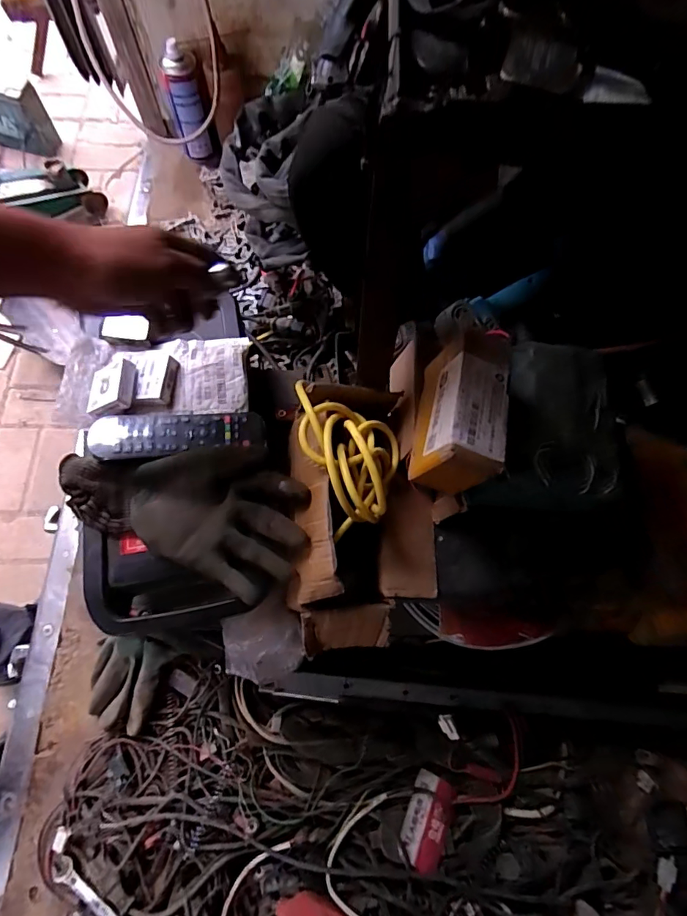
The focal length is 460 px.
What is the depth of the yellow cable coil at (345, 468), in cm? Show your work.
Edge pixels: (296, 383), (350, 528)
True span ≈ 13.2 cm
Span in the image = √((350 - 296)² + (528 - 383)²) = 155 px
Distance = focal length · true span / span in the image = 460 · 13.2 / 155 = 39.2 cm
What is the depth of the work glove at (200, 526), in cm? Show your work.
Edge pixels: (64, 458), (293, 571)
True span ≈ 22.8 cm
Span in the image = √((293 - 64)² + (571 - 458)²) = 255 px
Distance = focal length · true span / span in the image = 460 · 22.8 / 255 = 41.1 cm
